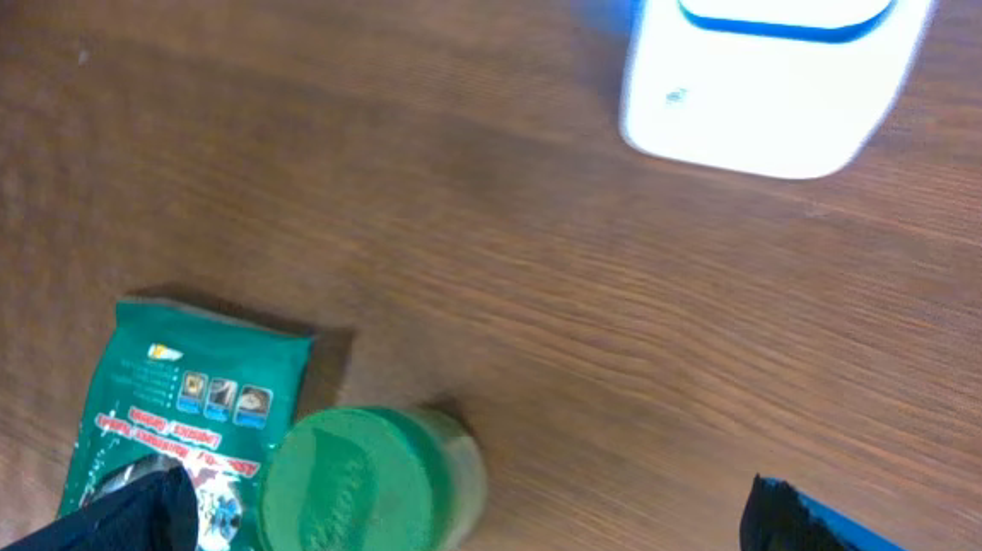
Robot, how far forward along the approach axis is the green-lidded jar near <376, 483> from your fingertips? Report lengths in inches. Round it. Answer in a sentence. Only counting the approach direction, the green-lidded jar near <376, 483> is forward of the fingertip plane by 3 inches.
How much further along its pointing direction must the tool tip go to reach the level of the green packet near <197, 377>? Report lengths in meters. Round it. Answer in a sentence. In the gripper's forward direction, the gap from the tips to the green packet near <197, 377> measures 0.17 meters.
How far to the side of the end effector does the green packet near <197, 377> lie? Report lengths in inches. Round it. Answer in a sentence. Lining my fingers up with the green packet near <197, 377> takes a sideways move of 5 inches to the left.
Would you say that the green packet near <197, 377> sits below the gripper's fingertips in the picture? No.
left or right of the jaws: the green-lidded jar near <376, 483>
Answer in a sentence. Relative to my fingers, the green-lidded jar near <376, 483> is on my left.
